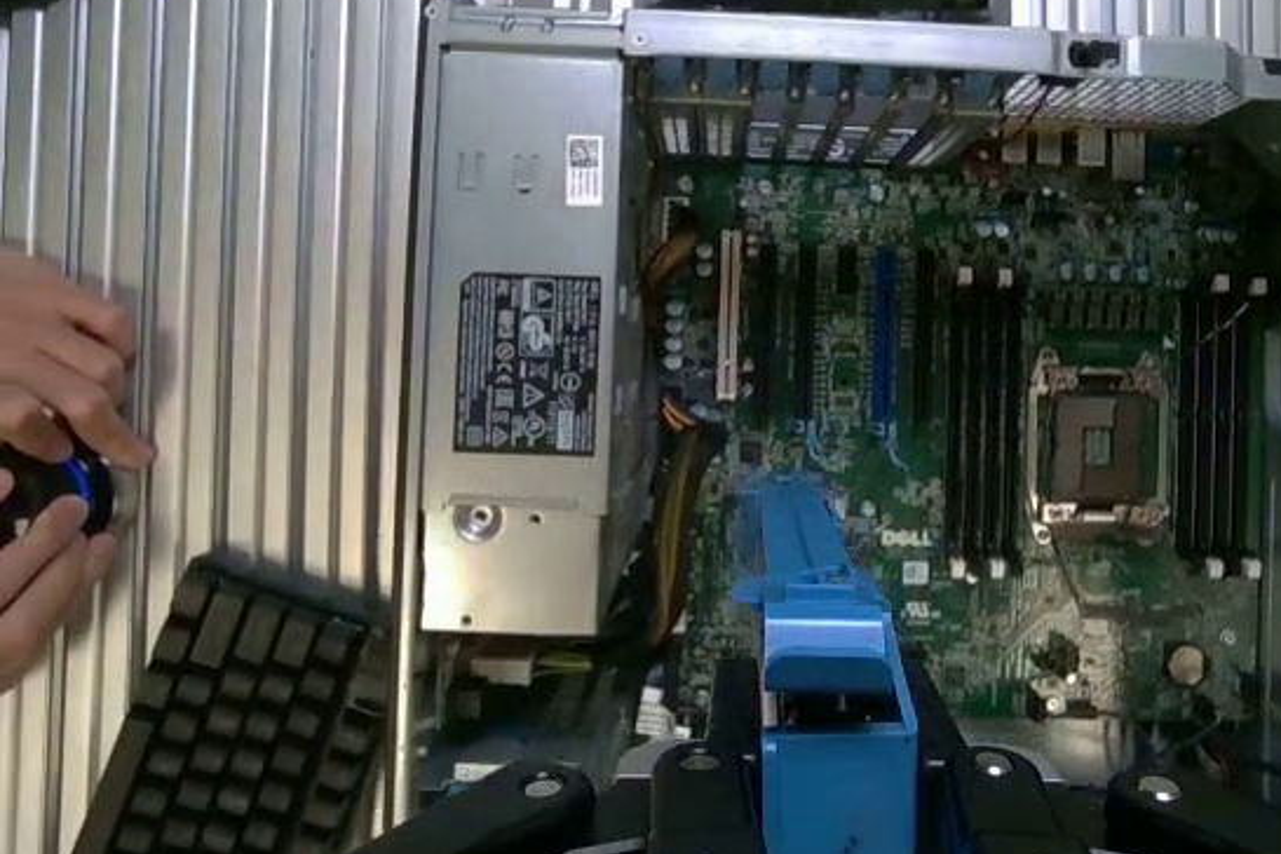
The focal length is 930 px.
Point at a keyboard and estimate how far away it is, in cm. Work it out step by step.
Pixel: (235, 733)
Endpoints: (131, 707), (357, 798)
Apparent size = √((357 − 131)² + (798 − 707)²) = 244 px
Physical size ≈ 12.0 cm
Distance = focal length × physical size ÷ apparent size = 930 × 12.0 ÷ 244 = 45.7 cm
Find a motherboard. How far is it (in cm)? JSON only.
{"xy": [941, 392], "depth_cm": 48.1}
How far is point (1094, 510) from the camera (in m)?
0.481
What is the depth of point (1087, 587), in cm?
48.2
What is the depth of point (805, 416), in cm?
46.9
